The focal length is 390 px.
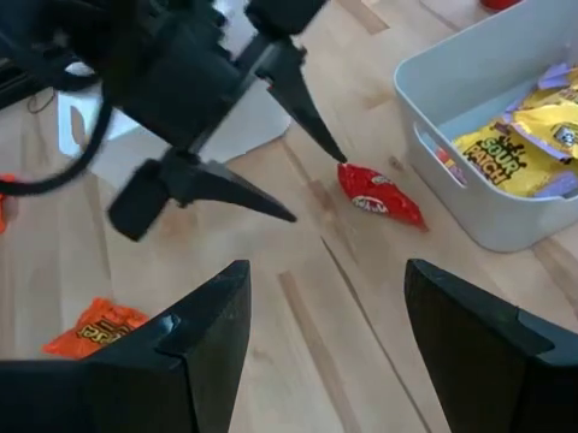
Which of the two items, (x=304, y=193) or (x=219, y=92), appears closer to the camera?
(x=219, y=92)

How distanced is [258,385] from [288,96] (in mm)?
186

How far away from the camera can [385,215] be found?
30.0 centimetres

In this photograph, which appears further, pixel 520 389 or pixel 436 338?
pixel 436 338

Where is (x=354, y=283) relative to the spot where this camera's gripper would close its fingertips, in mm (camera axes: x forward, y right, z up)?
(171, 33, -30)

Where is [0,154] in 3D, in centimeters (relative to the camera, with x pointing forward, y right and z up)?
(47.5, -34.3, 7.4)

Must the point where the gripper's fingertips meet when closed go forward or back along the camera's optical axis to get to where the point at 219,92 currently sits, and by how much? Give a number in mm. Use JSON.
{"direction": "forward", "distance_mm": 76}

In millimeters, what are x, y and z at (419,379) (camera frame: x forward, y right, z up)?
(237, 80, -99)

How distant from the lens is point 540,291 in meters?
0.244

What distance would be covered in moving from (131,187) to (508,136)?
254 mm

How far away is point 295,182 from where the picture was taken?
1.117 feet

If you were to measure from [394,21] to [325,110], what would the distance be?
0.142 metres

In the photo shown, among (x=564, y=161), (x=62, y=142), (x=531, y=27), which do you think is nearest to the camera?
(x=564, y=161)

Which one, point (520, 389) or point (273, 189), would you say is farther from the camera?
point (273, 189)

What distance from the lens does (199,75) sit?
178 millimetres

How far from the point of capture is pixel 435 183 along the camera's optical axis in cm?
28.4

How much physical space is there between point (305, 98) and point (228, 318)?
18.6cm

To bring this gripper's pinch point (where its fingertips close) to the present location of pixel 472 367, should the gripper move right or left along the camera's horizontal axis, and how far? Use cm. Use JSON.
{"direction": "right", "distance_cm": 2.1}

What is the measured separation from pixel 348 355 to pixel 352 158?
16.4 centimetres

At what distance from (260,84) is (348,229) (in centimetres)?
13.4

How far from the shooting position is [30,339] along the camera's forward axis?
1.069 feet

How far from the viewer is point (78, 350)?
0.914ft

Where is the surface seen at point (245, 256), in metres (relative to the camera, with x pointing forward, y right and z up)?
(0.315, -0.035, -0.032)

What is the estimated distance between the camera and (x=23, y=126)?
19.49 inches

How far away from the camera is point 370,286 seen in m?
0.275

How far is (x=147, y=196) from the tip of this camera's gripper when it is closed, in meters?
0.154

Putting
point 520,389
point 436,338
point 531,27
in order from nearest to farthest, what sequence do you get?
point 520,389 → point 436,338 → point 531,27
